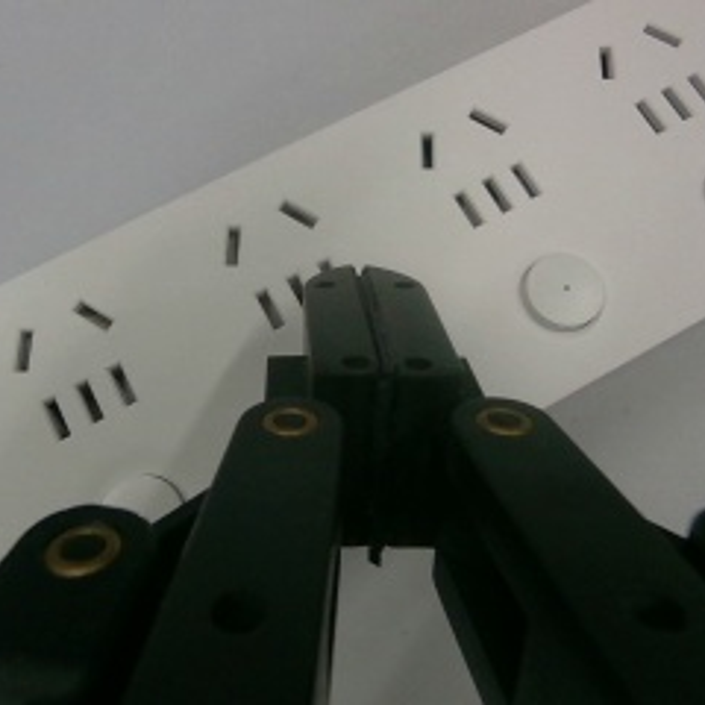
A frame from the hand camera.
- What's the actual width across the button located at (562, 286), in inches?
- Close to 0.6 in.
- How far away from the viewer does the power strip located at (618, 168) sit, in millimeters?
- The depth is 122 mm.
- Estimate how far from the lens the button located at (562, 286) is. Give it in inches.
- Roughly 4.5 in from the viewpoint.
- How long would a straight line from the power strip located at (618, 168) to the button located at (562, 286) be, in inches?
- roughly 1.1 in
